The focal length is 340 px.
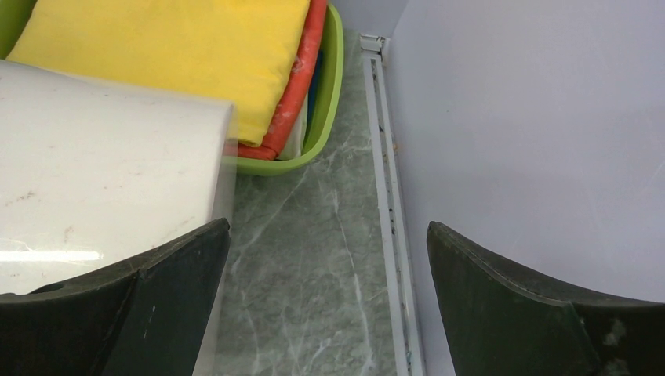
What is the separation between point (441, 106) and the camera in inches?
16.60

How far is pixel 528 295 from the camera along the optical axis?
0.231 feet

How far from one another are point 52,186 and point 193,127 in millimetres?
63

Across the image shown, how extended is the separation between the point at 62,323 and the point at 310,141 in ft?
1.175

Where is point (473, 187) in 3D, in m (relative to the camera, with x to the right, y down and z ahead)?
(0.142, 0.001, 0.358)

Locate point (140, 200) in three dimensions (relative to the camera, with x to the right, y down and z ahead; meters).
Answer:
(-0.086, 0.006, 0.147)

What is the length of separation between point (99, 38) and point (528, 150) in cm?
42.2

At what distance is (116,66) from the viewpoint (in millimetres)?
334

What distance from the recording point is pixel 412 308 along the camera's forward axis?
0.427m

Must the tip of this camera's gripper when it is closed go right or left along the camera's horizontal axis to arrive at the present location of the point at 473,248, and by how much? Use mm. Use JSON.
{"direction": "right", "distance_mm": 48}

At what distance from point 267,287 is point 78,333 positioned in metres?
0.326

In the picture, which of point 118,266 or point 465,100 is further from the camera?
point 465,100

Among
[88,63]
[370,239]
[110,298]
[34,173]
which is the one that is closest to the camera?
[110,298]

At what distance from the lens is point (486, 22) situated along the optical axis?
345mm

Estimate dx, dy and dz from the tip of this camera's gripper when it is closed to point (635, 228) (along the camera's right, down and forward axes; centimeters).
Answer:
(18.8, 0.7, 5.8)

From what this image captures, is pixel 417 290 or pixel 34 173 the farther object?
pixel 417 290

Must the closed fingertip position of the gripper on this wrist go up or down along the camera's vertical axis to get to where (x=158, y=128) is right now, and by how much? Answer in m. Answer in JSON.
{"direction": "up", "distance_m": 0.047}

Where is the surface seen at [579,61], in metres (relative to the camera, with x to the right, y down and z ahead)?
(0.176, -0.091, 0.246)

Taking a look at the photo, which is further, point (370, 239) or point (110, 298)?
point (370, 239)

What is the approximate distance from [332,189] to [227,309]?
0.188 meters

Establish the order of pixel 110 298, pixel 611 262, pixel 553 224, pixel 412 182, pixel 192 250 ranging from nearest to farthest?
pixel 110 298 → pixel 192 250 → pixel 611 262 → pixel 553 224 → pixel 412 182

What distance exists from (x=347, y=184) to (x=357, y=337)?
187mm

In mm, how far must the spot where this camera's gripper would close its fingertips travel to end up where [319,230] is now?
272

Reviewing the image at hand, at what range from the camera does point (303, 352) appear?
1.193ft

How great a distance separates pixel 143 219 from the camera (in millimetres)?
145

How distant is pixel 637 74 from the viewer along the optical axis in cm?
20.9

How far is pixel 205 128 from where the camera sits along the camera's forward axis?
17.3cm
